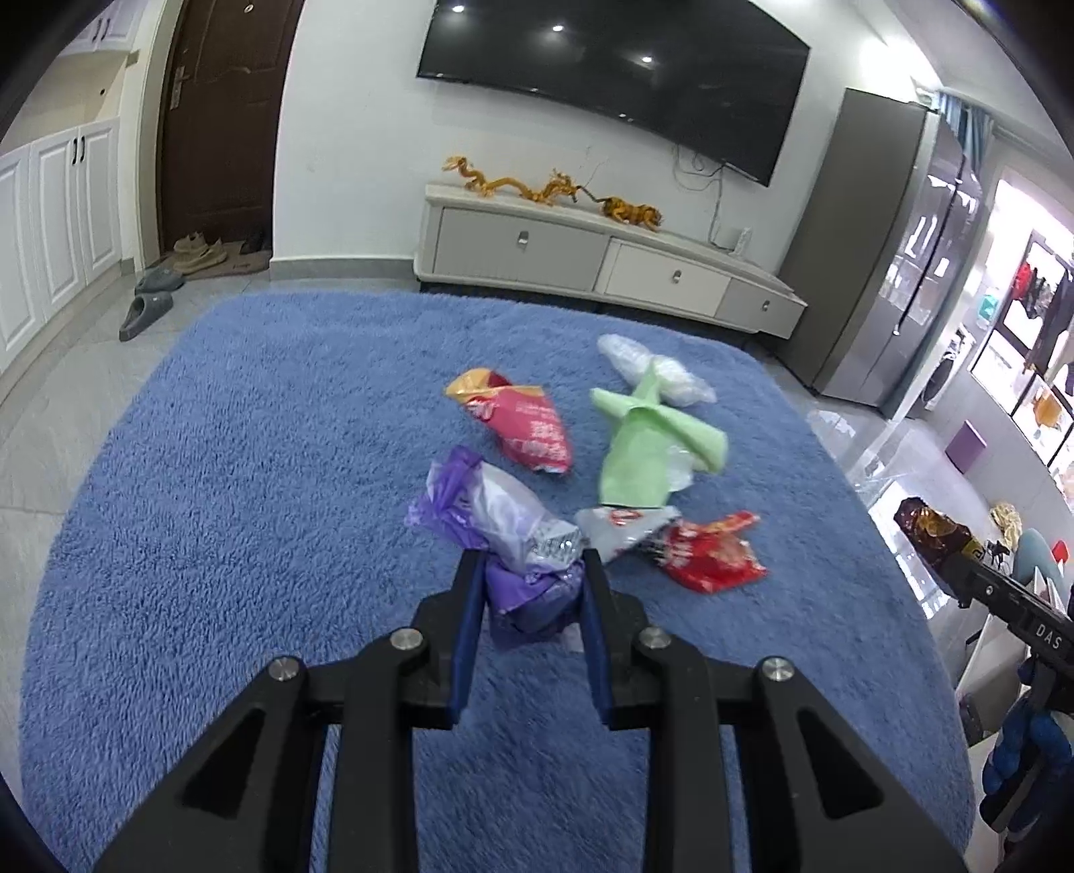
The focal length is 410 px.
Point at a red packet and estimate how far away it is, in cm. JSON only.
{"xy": [527, 426], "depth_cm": 21.1}
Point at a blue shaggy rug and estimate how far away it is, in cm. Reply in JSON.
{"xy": [233, 528], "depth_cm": 15.5}
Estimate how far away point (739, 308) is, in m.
1.621
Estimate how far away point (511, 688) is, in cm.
14.0
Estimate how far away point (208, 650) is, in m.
0.112
